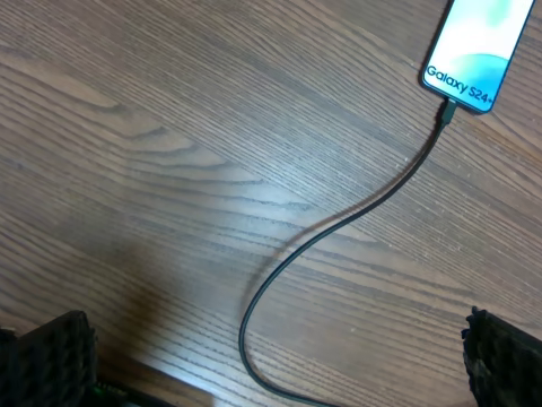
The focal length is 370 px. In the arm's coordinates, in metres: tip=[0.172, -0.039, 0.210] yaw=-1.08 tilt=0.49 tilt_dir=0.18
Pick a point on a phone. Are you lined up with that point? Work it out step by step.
Phone: pixel (475, 44)
Where the gripper would land: (225, 245)
Offset right in the image ≈ 0.227 m
Offset up in the image ≈ 0.186 m
Image right, in the arm's axes = (cos(yaw), sin(yaw)) = (cos(-1.08), sin(-1.08)) = (0.471, -0.882)
Image up, in the arm's axes = (-sin(yaw), cos(yaw)) = (0.882, 0.471)
Move = offset right × image right + offset up × image up = 0.227 × (0.471, -0.882) + 0.186 × (0.882, 0.471) = (0.271, -0.113) m
New position = tip + move = (0.172, -0.039) + (0.271, -0.113) = (0.443, -0.152) m
Distance to move = √(0.271² + (-0.113)²) = 0.294 m
Lined up (within 0.02 m)? 0.294 ≥ 0.02, so no
